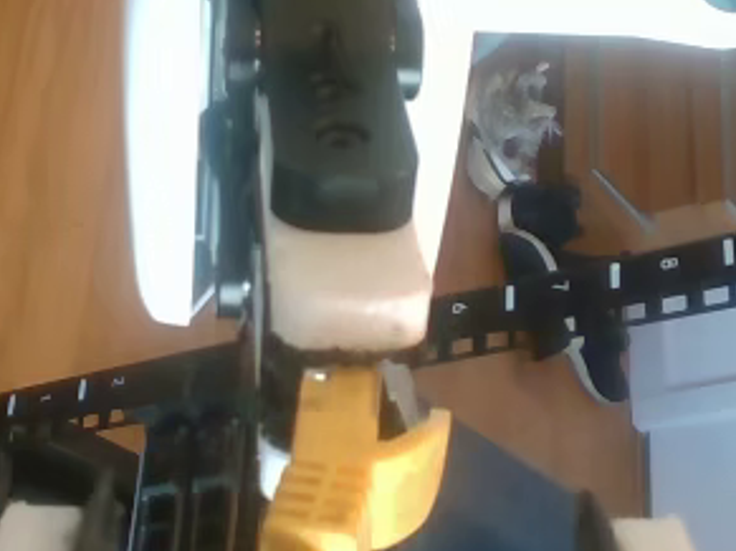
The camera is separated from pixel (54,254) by 2012 mm.
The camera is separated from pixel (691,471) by 3250 mm.
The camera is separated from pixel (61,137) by 2061 mm.
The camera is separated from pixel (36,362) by 1961 mm.
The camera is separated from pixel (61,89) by 2078 mm.
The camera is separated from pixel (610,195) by 2970 mm.
